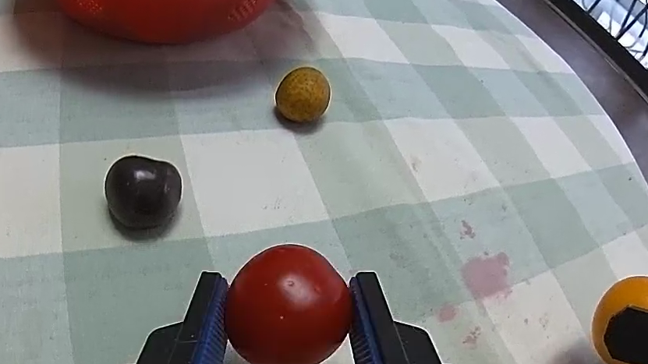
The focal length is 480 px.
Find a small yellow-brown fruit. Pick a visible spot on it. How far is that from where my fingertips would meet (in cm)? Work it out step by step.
Where the fingertips would meet: at (285, 291), depth ~ 13.1 cm
Small yellow-brown fruit: at (302, 93), depth ~ 22.2 cm
Ahead = object depth - fingertip depth = 22.2 - 13.1 = 9.1 cm
Right of the fingertips ~ 0.7 cm
Down from the fingertips ~ -6.8 cm
Total distance = sqrt(ahead**2 + right**2 + down**2) = sqrt(9.1**2 + 0.7**2 + (-6.8)**2) = 11.4 cm
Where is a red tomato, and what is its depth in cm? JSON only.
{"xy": [288, 306], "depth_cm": 10.6}
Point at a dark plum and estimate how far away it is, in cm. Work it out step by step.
Position in the image: (143, 191)
Edges: (104, 194), (181, 194)
Span in the image = 181 - 104 = 77 px
Physical span ~ 2.8 cm
Distance from the camera = focal length * physical span / span in the image = 480 * 2.8 / 77 = 17.5 cm
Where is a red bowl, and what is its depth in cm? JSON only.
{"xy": [162, 9], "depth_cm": 21.1}
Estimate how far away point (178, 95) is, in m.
0.229
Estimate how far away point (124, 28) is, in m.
0.227
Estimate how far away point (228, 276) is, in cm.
17.1
